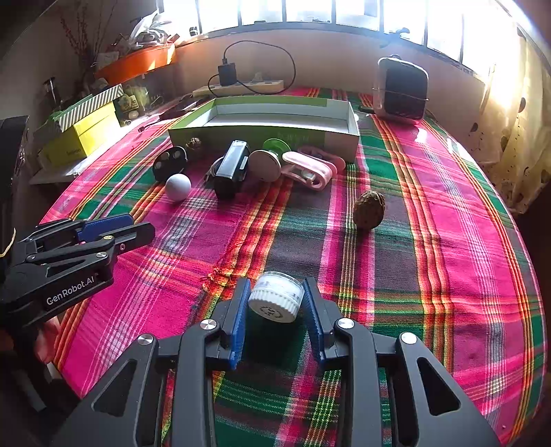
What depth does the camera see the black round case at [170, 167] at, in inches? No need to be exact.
Estimated at 8 inches.

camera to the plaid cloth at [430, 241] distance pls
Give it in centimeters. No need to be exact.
Its depth is about 14 centimeters.

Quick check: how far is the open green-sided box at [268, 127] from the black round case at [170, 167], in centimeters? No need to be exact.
approx 12 centimeters

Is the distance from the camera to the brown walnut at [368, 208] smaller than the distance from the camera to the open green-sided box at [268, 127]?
Yep.

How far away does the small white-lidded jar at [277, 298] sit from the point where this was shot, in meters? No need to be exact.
About 0.10 meters from the camera.

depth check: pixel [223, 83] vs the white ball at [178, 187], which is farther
I'd go with pixel [223, 83].

